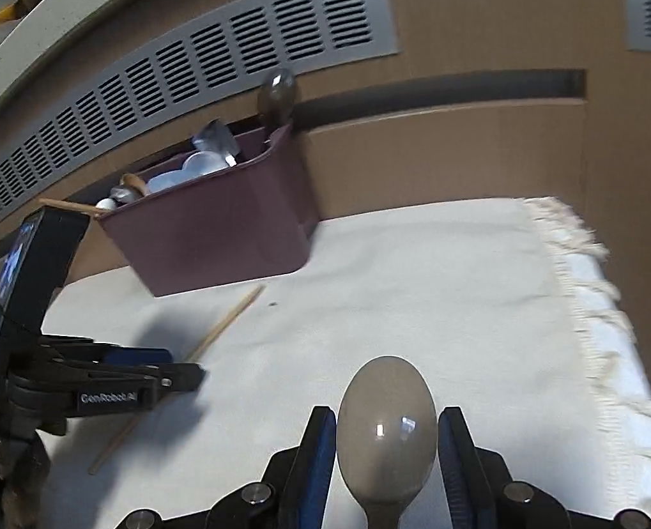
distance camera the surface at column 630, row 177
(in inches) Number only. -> 11.2
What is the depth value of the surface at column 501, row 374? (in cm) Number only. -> 19.5
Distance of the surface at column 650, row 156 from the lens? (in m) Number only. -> 0.265
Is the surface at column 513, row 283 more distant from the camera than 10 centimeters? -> yes
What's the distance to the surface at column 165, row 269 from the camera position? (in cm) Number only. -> 34.6
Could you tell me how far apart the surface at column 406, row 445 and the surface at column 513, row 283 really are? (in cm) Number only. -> 17.2
